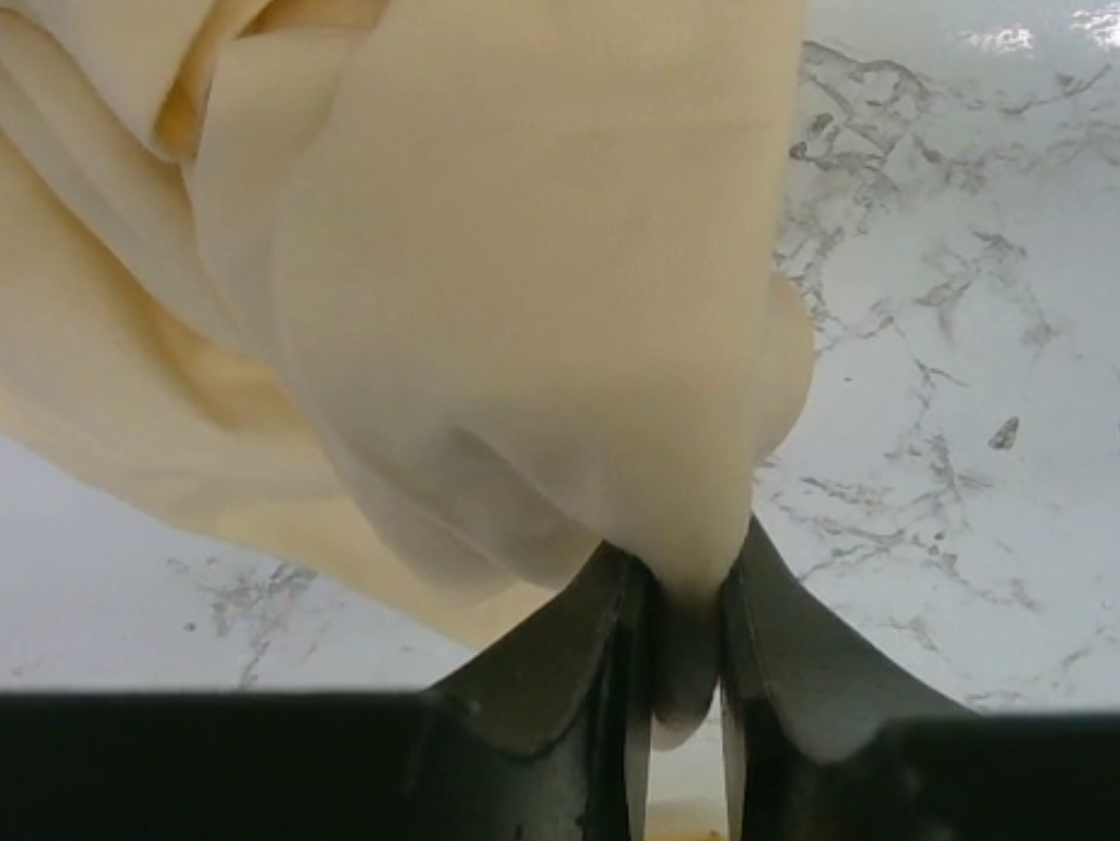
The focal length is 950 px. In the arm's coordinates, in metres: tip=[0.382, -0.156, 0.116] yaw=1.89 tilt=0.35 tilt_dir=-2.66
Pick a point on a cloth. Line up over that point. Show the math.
Cloth: at (348, 148)
Where the gripper would land: (684, 521)
Gap right in the image ≈ -0.058 m
Gap up in the image ≈ 0.050 m
Image right, in the arm's axes = (cos(yaw), sin(yaw)) = (cos(1.89), sin(1.89)) = (-0.314, 0.949)
Image up, in the arm's axes = (-sin(yaw), cos(yaw)) = (-0.949, -0.314)
Move = gap right × image right + gap up × image up = -0.058 × (-0.314, 0.949) + 0.050 × (-0.949, -0.314) = (-0.029, -0.071) m
Target = tip + move = (0.382, -0.156) + (-0.029, -0.071) = (0.353, -0.227) m
Length of the move = √((-0.029)² + (-0.071)²) = 0.077 m
Lined up before moving (within 0.02 m)? 0.077 ≥ 0.02, so no
